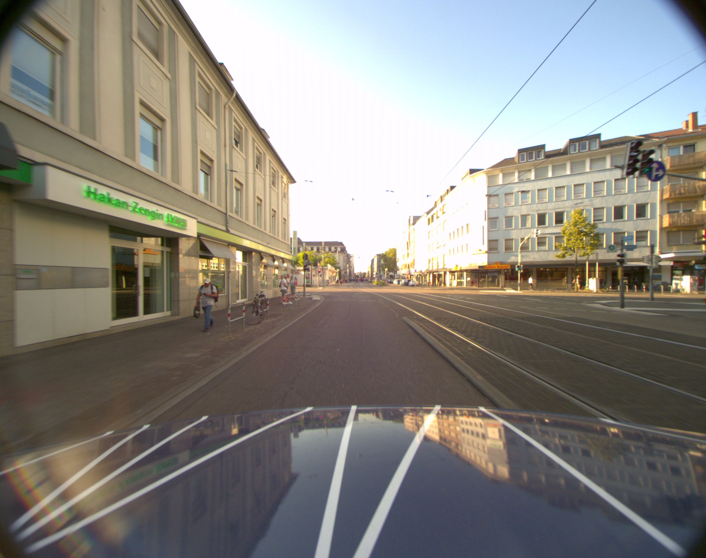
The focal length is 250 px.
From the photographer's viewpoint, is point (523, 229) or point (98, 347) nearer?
point (98, 347)

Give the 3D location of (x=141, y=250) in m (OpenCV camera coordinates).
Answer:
(-6.85, -1.01, 8.00)

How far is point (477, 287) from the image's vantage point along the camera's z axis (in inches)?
1429

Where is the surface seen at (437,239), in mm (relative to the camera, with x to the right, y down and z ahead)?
(17470, -8990, 52168)

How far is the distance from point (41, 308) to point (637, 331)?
579 inches

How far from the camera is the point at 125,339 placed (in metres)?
6.75

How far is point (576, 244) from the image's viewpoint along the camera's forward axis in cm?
2696

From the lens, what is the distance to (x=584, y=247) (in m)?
27.0

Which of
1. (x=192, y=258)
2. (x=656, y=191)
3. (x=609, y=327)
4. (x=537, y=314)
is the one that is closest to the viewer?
(x=609, y=327)

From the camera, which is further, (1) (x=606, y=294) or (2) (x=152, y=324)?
(1) (x=606, y=294)

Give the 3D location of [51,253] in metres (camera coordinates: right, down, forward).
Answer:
(-6.59, -0.61, 5.40)

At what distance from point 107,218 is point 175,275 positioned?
11.6 ft

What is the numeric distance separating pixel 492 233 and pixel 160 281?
120ft

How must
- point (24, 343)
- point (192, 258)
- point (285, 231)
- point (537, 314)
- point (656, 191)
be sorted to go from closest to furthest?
point (24, 343), point (192, 258), point (537, 314), point (285, 231), point (656, 191)

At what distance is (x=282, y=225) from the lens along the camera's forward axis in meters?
21.8

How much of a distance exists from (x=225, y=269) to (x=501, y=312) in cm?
1330

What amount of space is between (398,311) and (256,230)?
10724 mm

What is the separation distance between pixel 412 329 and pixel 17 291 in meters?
8.84

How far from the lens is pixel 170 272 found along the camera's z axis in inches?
357

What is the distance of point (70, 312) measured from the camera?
576 centimetres

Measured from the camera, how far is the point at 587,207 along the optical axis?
97.8ft

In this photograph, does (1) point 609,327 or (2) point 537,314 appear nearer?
(1) point 609,327

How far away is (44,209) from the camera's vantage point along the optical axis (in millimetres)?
4890
